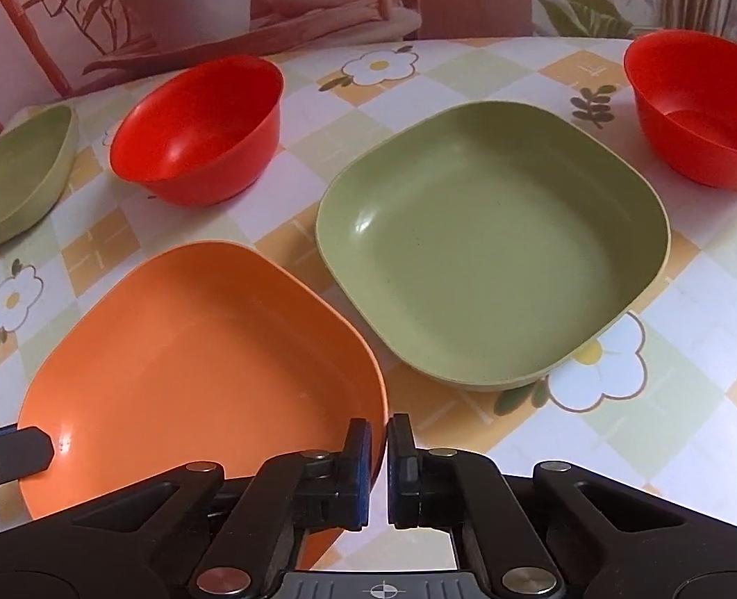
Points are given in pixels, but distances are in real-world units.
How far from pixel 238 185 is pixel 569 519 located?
0.885 feet

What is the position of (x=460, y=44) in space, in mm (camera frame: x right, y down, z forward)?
(71, -198, 366)

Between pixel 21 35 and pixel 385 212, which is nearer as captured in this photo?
pixel 385 212

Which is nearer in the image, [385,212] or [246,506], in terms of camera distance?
[246,506]

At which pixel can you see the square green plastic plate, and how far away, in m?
(492, 246), 0.243 m

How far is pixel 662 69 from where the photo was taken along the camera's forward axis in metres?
0.259

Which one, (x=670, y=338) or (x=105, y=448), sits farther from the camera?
(x=670, y=338)

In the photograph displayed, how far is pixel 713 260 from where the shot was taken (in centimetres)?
22.2

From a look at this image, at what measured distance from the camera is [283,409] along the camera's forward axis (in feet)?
0.616

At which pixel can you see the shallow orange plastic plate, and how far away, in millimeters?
(200, 350), 206 millimeters

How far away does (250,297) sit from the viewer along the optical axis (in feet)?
0.671

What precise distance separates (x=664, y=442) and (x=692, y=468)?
1.7cm

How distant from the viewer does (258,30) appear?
1.545 feet

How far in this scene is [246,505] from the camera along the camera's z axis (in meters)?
0.076

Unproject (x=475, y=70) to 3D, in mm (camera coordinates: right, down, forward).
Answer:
(75, -162, 337)

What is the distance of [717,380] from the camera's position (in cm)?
19.2

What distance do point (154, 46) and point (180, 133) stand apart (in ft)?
0.793

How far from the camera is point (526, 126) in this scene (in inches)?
9.93

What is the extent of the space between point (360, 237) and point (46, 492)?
0.182m
